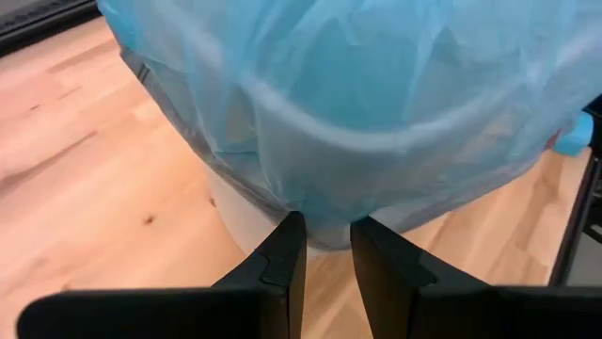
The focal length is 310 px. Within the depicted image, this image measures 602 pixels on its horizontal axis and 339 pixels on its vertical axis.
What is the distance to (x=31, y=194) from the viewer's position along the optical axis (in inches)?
12.86

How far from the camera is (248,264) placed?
0.216 feet

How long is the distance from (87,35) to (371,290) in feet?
1.81

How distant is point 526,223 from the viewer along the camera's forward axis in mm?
410

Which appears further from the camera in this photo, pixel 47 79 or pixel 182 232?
pixel 47 79

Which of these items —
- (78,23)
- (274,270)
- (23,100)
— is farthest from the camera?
(78,23)

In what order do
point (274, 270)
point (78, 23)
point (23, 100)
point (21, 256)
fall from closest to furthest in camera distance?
point (274, 270) → point (21, 256) → point (23, 100) → point (78, 23)

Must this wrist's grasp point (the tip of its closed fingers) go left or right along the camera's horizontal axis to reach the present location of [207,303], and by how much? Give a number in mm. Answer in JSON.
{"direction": "left", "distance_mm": 21}

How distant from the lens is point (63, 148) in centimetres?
35.8

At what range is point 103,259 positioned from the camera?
0.31m

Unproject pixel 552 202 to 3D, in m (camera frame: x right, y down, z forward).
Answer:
(0.359, 0.044, 0.433)

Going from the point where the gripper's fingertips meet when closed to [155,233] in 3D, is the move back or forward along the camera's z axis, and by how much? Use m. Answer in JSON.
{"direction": "forward", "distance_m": 0.219}

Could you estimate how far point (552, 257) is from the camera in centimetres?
39.1

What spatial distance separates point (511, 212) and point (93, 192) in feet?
1.73

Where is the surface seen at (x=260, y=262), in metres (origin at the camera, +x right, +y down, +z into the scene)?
(-0.009, 0.020, 0.067)

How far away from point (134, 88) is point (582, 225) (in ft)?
2.14

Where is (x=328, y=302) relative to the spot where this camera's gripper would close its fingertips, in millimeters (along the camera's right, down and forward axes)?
(17, 119, 212)

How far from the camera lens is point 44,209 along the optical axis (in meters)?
0.32

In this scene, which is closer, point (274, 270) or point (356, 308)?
point (274, 270)

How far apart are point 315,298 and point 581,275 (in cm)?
35.6

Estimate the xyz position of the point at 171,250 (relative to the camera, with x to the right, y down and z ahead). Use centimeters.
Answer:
(-14.0, 8.3, 32.2)

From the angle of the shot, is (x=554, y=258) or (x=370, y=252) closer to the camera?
(x=370, y=252)

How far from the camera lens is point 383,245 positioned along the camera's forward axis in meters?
0.08

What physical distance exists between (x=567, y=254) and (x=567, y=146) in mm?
178

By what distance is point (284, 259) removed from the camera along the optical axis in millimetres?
68

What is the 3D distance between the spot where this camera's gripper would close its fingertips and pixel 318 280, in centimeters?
24.3

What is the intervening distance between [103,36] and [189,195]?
30.0 cm
